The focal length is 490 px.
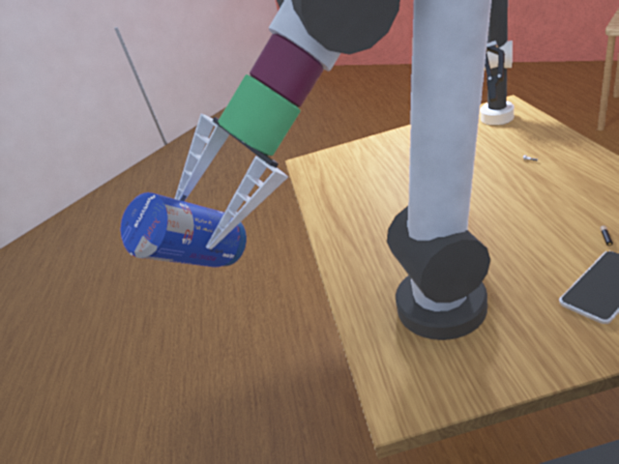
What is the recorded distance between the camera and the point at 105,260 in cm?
233.7

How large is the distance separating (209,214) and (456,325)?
1.272ft

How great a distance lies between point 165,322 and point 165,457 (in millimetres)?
582

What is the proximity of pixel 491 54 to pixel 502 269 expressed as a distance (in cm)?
59.3

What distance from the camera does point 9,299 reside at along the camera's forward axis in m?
2.25

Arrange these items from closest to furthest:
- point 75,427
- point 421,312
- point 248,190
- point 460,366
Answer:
point 248,190 < point 460,366 < point 421,312 < point 75,427

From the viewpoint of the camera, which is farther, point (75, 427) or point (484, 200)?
point (75, 427)

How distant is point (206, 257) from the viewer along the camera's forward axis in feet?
1.92

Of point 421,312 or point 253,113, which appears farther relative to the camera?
point 421,312

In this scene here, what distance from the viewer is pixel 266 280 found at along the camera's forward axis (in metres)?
1.94

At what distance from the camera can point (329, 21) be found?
489 millimetres

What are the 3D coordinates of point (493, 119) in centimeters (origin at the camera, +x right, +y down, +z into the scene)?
(46.5, -28.4, 123.1)

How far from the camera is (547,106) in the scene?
2597mm

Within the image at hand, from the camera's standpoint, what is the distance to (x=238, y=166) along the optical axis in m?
2.86

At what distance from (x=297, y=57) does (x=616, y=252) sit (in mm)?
613

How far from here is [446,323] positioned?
27.95 inches

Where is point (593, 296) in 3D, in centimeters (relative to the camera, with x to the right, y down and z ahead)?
(42.1, 9.5, 72.4)
